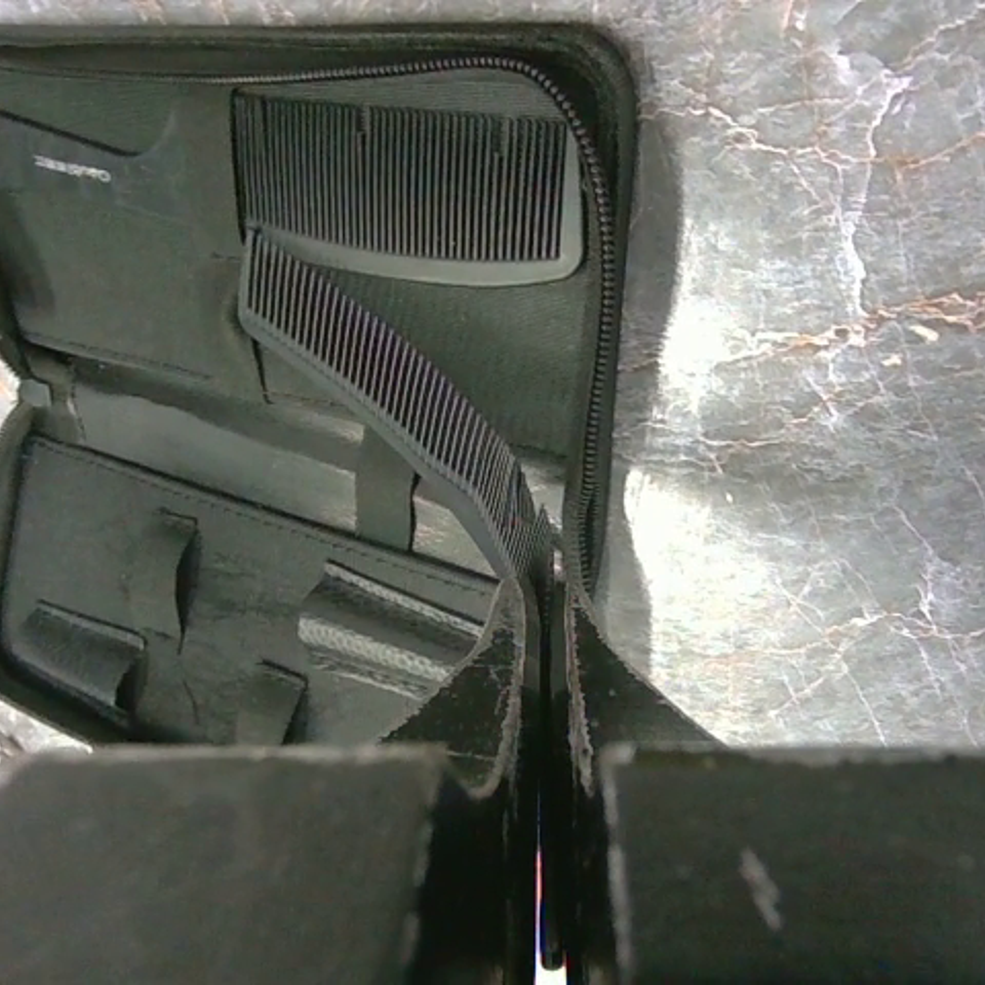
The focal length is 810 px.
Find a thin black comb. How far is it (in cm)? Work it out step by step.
Pixel: (294, 308)
Edge pixels: (372, 426), (432, 364)
Span in pixels = sqrt((432 - 372)**2 + (426 - 364)**2) = 86 px
Real span ~ 1.8 cm
Distance from the camera = focal length * real span / span in pixels = 810 * 1.8 / 86 = 17.0 cm
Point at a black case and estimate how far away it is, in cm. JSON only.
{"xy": [181, 575], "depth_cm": 23.6}
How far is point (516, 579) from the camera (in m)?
0.139
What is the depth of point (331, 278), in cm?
18.9
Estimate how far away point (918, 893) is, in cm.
3.1
